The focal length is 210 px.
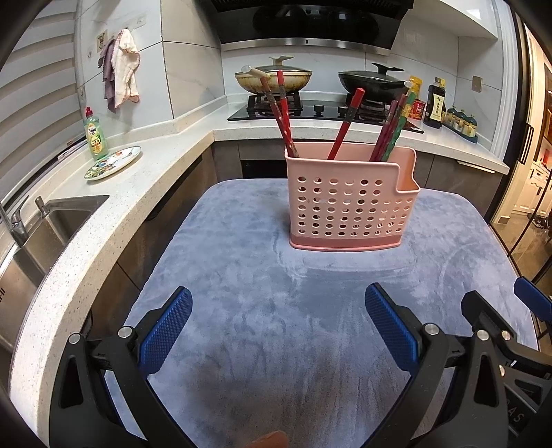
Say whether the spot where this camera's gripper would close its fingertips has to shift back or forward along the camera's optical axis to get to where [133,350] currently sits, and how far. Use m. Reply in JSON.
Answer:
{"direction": "back", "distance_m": 0.074}

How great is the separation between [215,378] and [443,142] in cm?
93.6

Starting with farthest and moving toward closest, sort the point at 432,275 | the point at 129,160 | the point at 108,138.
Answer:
the point at 108,138 > the point at 129,160 > the point at 432,275

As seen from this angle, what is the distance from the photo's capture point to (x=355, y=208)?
0.258 metres

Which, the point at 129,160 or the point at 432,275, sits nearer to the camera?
the point at 432,275

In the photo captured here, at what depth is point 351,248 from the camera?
0.304 metres

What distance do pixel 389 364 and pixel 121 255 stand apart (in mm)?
426

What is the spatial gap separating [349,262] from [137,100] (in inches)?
32.32

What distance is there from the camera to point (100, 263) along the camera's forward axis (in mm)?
232

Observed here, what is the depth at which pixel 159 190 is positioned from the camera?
0.388 m

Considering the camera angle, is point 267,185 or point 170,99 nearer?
point 267,185

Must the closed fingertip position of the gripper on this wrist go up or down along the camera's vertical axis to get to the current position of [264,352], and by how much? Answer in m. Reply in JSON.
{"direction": "down", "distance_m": 0.107}

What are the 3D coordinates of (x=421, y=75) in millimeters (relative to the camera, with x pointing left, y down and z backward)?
(-847, -869, -789)

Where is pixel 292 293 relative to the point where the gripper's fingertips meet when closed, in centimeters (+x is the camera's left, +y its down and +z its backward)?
(-2.0, 5.4, -12.9)

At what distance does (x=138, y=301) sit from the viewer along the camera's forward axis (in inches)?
9.85

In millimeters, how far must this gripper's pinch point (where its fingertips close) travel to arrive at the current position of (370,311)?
61

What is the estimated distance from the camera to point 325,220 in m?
0.279

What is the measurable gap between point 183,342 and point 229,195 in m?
0.312

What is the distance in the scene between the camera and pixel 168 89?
533mm

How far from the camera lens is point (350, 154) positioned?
271 millimetres

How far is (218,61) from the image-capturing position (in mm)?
864

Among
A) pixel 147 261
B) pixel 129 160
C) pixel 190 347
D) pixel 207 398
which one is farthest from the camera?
pixel 129 160

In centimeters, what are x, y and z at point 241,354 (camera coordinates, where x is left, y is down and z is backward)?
(3.9, 14.5, -20.1)

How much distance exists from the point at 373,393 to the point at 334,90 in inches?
49.00

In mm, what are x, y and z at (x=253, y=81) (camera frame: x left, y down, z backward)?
(87, -526, -658)

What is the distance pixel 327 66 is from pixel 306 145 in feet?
3.220

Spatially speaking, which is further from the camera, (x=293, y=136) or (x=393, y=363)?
(x=293, y=136)
